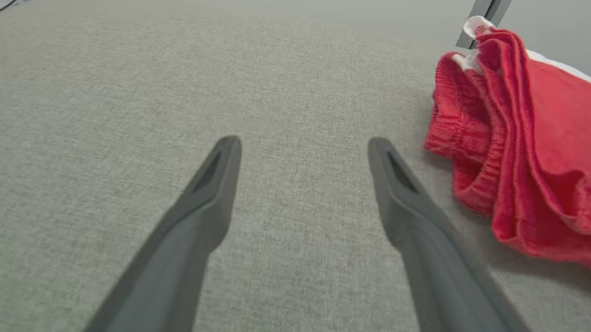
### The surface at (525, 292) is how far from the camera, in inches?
6.6 in

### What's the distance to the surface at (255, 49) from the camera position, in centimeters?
30.8 cm

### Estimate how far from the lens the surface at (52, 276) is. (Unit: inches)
6.3 in

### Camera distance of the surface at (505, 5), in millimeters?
590 mm

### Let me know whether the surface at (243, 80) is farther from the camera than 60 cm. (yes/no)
no

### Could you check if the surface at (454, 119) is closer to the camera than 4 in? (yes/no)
no

